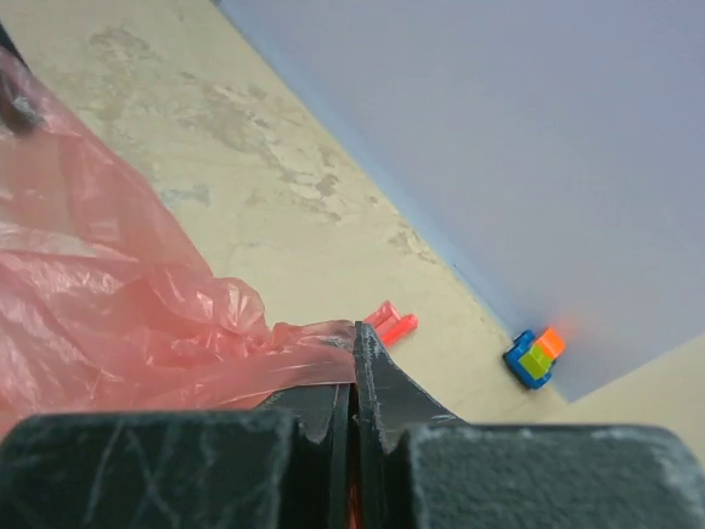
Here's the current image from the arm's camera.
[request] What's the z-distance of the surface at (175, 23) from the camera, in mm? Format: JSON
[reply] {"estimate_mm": 698}
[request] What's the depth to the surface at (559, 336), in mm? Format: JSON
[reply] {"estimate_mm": 635}
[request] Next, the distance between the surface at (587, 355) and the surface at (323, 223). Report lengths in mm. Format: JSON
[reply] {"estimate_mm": 387}
